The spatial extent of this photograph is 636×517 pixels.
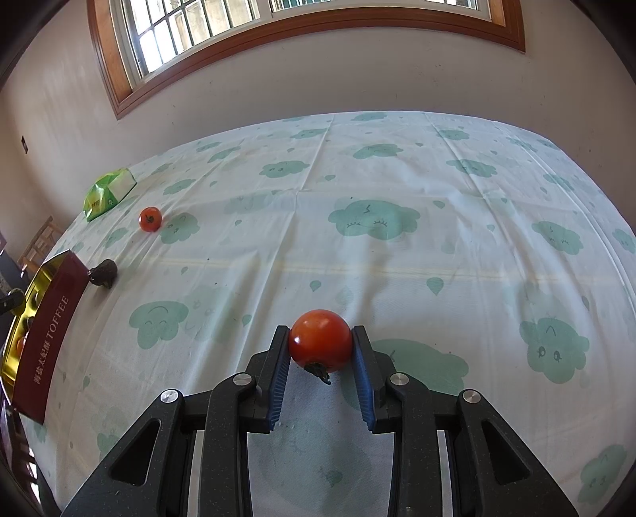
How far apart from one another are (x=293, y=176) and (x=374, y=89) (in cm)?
51.4

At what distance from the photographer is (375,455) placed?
0.09 metres

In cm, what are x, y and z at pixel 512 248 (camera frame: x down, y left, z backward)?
(-1.7, -15.2, -14.7)

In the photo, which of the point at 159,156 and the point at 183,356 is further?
the point at 159,156

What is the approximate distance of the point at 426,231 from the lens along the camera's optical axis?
174 mm

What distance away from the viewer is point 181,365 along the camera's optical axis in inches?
5.27

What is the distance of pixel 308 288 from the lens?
15.9 cm

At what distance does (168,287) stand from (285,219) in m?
0.12

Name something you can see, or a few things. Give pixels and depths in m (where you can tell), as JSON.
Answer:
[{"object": "tin", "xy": [48, 331]}, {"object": "loose red tomato", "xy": [149, 219], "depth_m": 0.240}]

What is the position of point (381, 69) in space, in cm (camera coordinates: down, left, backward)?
(-54.5, -16.9, -48.6)

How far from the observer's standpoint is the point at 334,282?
0.519 ft

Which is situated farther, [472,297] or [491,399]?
[472,297]

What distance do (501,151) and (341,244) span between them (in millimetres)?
308

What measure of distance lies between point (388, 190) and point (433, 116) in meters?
0.31

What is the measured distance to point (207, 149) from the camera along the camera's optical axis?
439 mm

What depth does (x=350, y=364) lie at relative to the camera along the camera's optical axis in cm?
12.0

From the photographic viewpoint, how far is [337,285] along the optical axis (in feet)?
0.51
